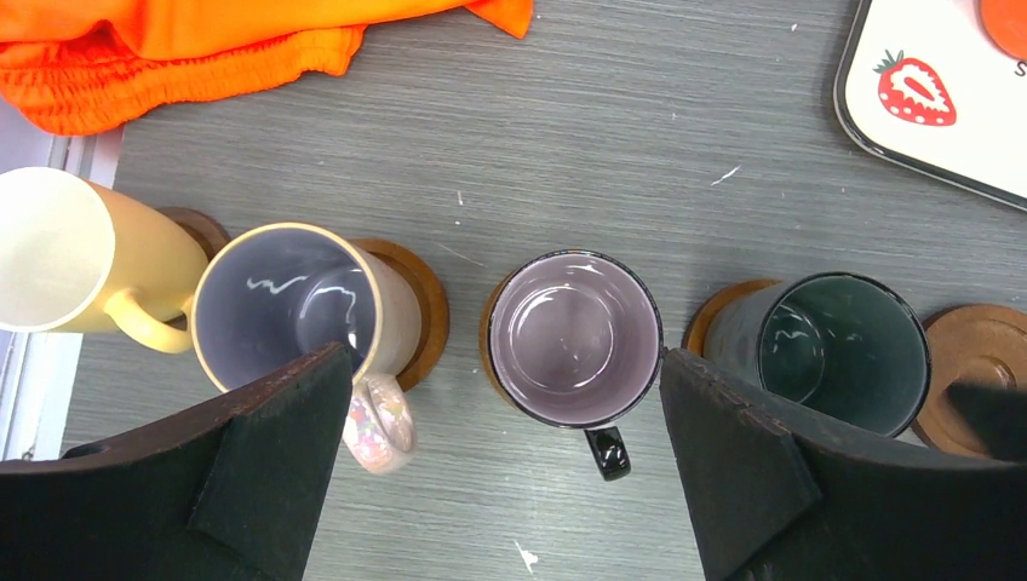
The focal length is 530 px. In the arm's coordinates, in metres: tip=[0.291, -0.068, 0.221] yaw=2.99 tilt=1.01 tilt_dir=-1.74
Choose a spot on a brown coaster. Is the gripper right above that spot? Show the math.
Brown coaster: pixel (432, 311)
Where the gripper would land: (502, 360)
Offset right in the image ~ -0.046 m
Offset up in the image ~ 0.034 m
Image right, in the arm's axes = (cos(yaw), sin(yaw)) = (cos(2.99), sin(2.99)) = (-0.989, 0.151)
Image up, in the arm's axes = (-sin(yaw), cos(yaw)) = (-0.151, -0.989)
Move = offset right * image right + offset up * image up = -0.046 * (-0.989, 0.151) + 0.034 * (-0.151, -0.989) = (0.040, -0.041) m
Goal = tip + move = (0.291, -0.068) + (0.040, -0.041) = (0.331, -0.109) m
Distance to move = sqrt(0.040**2 + (-0.041)**2) = 0.057 m
Lined up (within 0.02 m)? 0.057 >= 0.02, so no
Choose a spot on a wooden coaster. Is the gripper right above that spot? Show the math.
Wooden coaster: pixel (194, 220)
Where the gripper would land: (502, 360)
Offset right in the image ~ -0.209 m
Offset up in the image ~ 0.096 m
Image right, in the arm's axes = (cos(yaw), sin(yaw)) = (cos(2.99), sin(2.99)) = (-0.989, 0.151)
Image up, in the arm's axes = (-sin(yaw), cos(yaw)) = (-0.151, -0.989)
Move = offset right * image right + offset up * image up = -0.209 * (-0.989, 0.151) + 0.096 * (-0.151, -0.989) = (0.192, -0.127) m
Goal = tip + move = (0.291, -0.068) + (0.192, -0.127) = (0.483, -0.195) m
Distance to move = sqrt(0.192**2 + (-0.127)**2) = 0.230 m
Lined up (within 0.02 m)? 0.230 >= 0.02, so no
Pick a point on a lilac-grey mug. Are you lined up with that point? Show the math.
Lilac-grey mug: pixel (572, 327)
Where the gripper would land: (502, 360)
Offset right in the image ~ 0.046 m
Offset up in the image ~ 0.023 m
Image right, in the arm's axes = (cos(yaw), sin(yaw)) = (cos(2.99), sin(2.99)) = (-0.989, 0.151)
Image up, in the arm's axes = (-sin(yaw), cos(yaw)) = (-0.151, -0.989)
Move = offset right * image right + offset up * image up = 0.046 * (-0.989, 0.151) + 0.023 * (-0.151, -0.989) = (-0.049, -0.016) m
Goal = tip + move = (0.291, -0.068) + (-0.049, -0.016) = (0.242, -0.084) m
Distance to move = sqrt((-0.049)**2 + (-0.016)**2) = 0.052 m
Lined up (within 0.02 m)? 0.052 >= 0.02, so no
